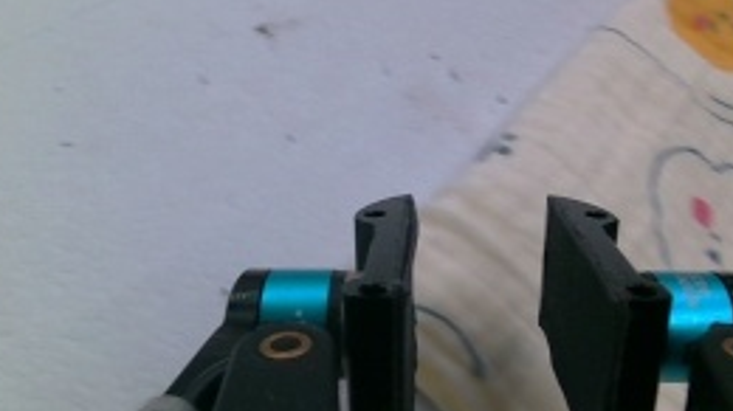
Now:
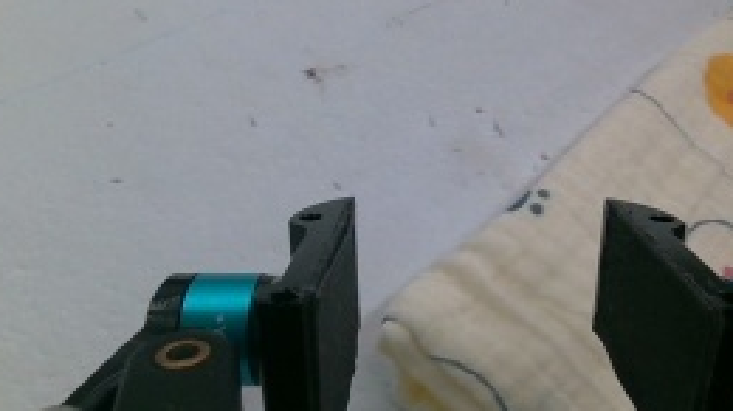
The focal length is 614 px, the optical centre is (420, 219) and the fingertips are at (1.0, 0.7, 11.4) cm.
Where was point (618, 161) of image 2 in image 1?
[585, 92]
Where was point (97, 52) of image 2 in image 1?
[43, 18]
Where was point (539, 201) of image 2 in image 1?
[507, 143]
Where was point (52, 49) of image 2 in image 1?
out of view
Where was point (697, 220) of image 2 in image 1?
[668, 148]
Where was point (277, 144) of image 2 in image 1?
[230, 101]
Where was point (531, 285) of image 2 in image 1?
[504, 218]
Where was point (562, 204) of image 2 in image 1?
[530, 140]
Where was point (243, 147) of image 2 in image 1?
[196, 106]
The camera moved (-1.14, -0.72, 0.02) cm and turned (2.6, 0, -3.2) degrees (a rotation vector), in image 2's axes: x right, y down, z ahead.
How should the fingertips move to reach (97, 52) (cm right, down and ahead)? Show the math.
Same point in image 1: (43, 18)
Lens distortion: small
Without the rotation = (43, 18) rotated by (-2.6, 0, 3.2) degrees = (59, 28)
Shift in x = 59 - 97 = -38 px
Pixels from centre = 59 - 420 = -361 px
Depth = (focal length · move right - pixels from centre · move ahead) / shift = (614 · (-1.14) - (-361) · 0.02) / (-38) = (-699.96 - (-7.22)) / (-38) = -692.74 / (-38) = 18.2 cm
Right of the camera = (x - centre x) · depth / focal length = (97 - 420) · 18.2 / 614 = -9.6 cm
Down from the camera = (y - centre y) · depth / focal length = (52 - 219) · 18.2 / 614 = -5.0 cm
From the fingertips = (right, down, depth) - fingertips = (-9.6, -5.0, 18.2) - (1.0, 0.7, 11.4) = (-10.6, -5.7, 6.8) cm
Between the fingers? no
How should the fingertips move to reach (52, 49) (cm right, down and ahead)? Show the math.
Same point in image 1: out of view, so can't triangulate
Depth ≈ 17.4 cm
Right of the camera = (x - centre x) · depth / focal length = (52 - 420) · 17.4 / 614 = -10.4 cm
Down from the camera = (y - centre y) · depth / focal length = (49 - 219) · 17.4 / 614 = -4.8 cm
From the fingertips = (right, down, depth) - fingertips = (-10.4, -4.8, 17.4) - (1.0, 0.7, 11.4) = (-11.4, -5.5, 6.0) cm
Between the fingers? no
